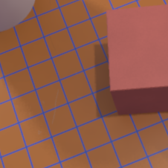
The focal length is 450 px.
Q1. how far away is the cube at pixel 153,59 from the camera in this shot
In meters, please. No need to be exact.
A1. About 0.24 meters.

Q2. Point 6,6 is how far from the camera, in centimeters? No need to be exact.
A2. About 28 centimeters.

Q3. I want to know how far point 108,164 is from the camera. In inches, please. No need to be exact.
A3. About 11 inches.

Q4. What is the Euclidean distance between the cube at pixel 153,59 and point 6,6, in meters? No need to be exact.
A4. About 0.10 meters.

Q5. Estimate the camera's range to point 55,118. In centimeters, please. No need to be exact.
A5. About 28 centimeters.

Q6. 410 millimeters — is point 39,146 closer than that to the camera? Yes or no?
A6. Yes.

